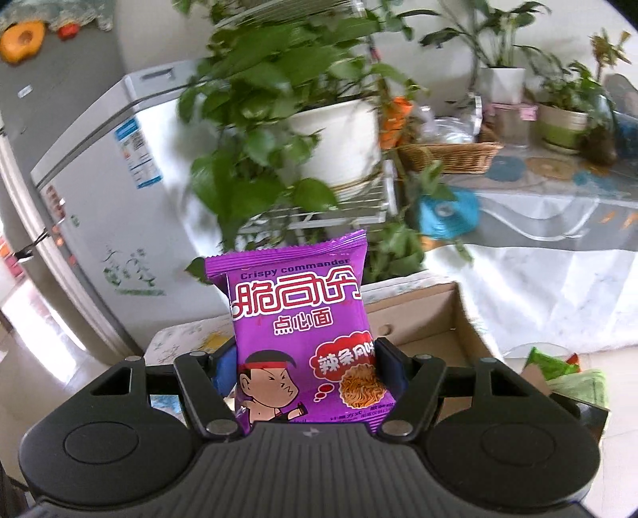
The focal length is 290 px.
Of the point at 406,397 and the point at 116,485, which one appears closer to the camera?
the point at 116,485

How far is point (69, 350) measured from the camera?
3.552ft

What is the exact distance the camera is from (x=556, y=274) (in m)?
0.407

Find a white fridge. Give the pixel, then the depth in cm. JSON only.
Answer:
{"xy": [108, 191], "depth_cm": 43.3}

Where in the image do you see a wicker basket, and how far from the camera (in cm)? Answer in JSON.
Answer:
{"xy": [451, 155], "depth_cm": 42.8}

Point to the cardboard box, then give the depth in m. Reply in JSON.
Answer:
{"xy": [439, 327], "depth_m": 0.350}

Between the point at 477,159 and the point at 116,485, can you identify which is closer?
the point at 116,485

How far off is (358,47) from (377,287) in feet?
1.370

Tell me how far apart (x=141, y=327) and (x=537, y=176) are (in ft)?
3.273

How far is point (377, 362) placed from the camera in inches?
4.65

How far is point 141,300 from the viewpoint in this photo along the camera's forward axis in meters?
0.626

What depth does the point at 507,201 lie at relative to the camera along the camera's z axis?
0.376 m

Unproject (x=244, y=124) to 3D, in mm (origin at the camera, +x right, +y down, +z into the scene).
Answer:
(-77, -174, 314)

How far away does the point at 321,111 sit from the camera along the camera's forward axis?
0.342 meters

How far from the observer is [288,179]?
0.372 meters

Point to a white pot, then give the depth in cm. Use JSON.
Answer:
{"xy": [339, 140], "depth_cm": 37.3}

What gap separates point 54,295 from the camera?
0.728 meters

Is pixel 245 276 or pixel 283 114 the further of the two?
pixel 283 114

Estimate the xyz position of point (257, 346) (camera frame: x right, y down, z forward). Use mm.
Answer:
(-22, 31, 120)

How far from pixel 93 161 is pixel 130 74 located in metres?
0.187
